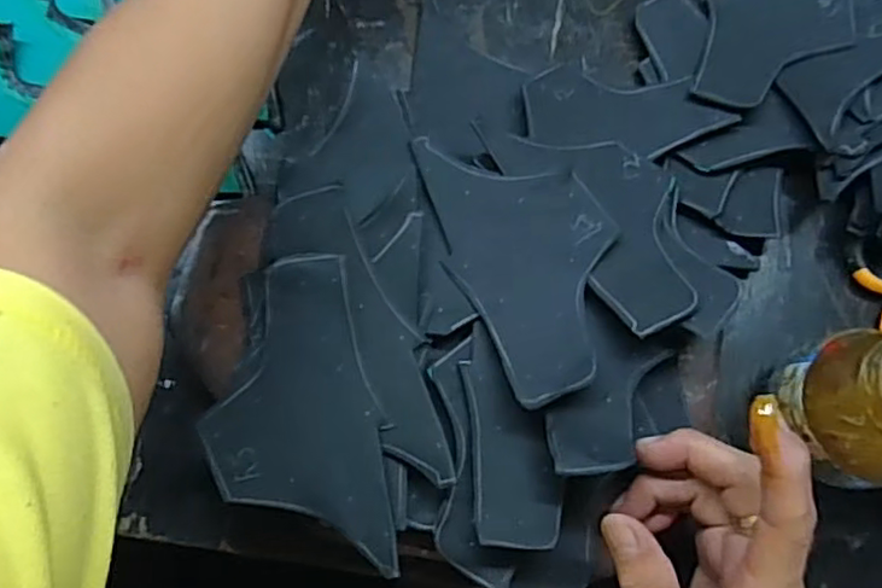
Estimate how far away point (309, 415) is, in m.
0.336
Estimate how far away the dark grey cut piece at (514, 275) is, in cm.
36.2
